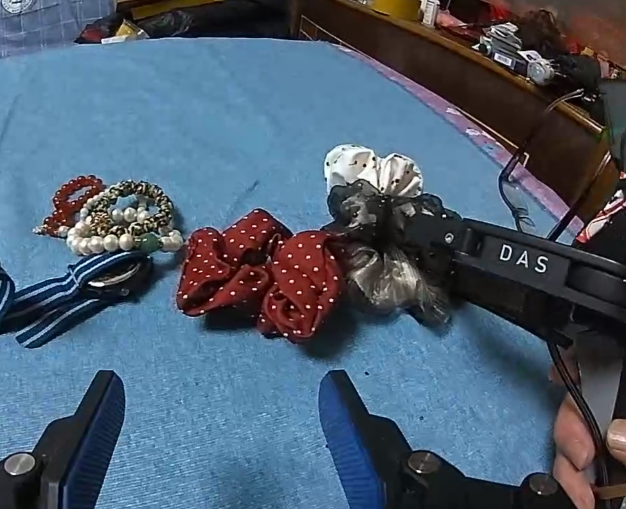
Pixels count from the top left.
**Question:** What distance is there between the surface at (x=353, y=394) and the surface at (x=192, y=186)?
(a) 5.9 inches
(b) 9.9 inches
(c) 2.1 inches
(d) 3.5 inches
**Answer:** b

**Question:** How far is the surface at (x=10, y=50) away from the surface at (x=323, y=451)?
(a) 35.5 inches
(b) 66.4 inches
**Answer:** b

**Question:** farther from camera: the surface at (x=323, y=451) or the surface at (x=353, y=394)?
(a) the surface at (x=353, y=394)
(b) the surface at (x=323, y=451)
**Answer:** b

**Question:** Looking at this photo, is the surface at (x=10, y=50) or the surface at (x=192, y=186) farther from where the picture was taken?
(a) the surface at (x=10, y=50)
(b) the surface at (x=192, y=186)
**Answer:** a

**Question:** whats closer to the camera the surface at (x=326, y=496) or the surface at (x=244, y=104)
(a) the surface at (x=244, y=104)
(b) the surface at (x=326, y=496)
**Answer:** b

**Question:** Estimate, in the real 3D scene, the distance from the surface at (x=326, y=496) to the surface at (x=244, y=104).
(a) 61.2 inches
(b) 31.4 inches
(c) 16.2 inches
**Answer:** c

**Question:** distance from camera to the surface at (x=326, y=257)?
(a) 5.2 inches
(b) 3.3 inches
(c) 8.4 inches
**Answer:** c

